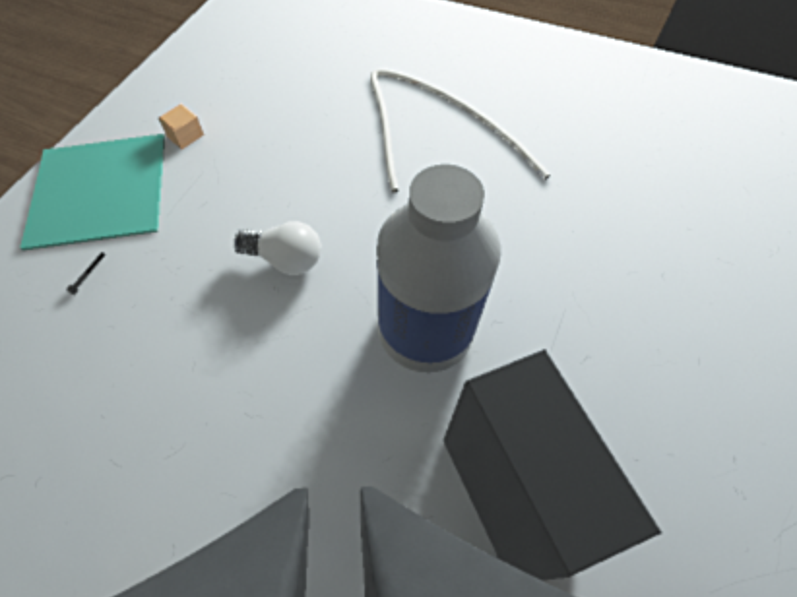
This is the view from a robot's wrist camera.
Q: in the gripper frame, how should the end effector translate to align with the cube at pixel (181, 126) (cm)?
That's 11.2 centimetres left and 9.3 centimetres up.
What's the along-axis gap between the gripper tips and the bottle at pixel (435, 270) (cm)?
It's 11.3 centimetres.
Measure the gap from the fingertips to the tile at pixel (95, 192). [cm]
Around 34.1 centimetres, I'd say.
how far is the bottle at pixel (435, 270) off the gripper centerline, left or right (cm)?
4.3 centimetres right, roughly.
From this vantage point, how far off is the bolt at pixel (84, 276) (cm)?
34.9 centimetres, roughly.
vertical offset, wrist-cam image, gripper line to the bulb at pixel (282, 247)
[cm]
A correction of 2.0 centimetres up.
